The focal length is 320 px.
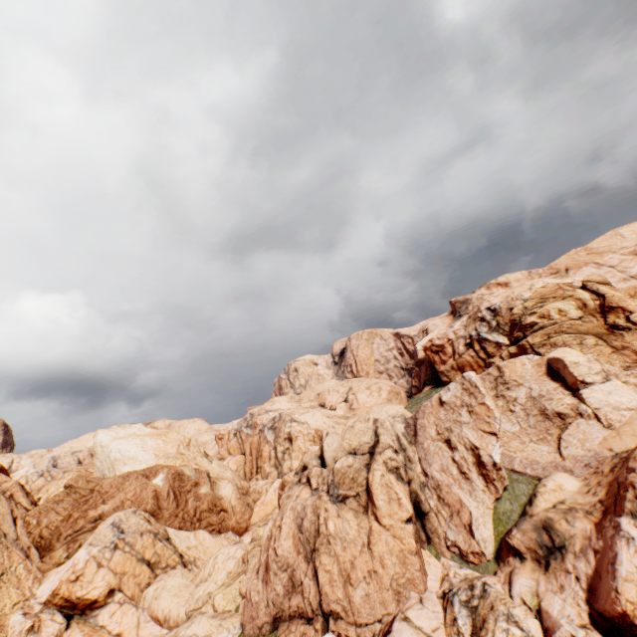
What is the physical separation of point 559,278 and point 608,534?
256ft

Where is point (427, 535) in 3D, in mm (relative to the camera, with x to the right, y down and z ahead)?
(5518, 11010, 16125)

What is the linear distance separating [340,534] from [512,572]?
25.8ft

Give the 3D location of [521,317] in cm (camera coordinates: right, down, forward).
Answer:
(1397, -10, 2197)

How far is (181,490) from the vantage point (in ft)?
130

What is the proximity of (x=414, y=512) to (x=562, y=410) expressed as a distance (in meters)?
9.20

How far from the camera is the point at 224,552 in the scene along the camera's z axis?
28.9 meters

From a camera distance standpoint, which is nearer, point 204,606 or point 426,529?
point 426,529

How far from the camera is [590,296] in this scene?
1970 centimetres

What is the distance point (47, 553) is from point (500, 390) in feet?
145

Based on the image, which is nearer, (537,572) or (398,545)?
(537,572)

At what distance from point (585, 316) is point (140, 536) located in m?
42.3

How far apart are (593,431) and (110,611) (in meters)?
37.3

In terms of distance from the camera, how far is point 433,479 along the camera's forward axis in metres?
17.4

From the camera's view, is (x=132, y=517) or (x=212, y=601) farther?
(x=132, y=517)

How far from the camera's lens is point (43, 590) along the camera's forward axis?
2748 centimetres

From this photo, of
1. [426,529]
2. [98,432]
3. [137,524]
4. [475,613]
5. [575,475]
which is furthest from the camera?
[98,432]

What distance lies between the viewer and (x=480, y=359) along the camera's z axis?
66875 mm

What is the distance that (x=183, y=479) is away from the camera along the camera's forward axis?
41.1 metres

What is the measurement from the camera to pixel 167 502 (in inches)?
1478

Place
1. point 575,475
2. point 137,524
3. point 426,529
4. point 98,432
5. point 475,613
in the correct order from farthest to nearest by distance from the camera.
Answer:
point 98,432 > point 137,524 > point 426,529 > point 575,475 > point 475,613

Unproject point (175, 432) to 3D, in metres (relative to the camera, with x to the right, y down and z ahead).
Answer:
(-23.53, 18.77, 52.47)

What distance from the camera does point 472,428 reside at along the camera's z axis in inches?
667
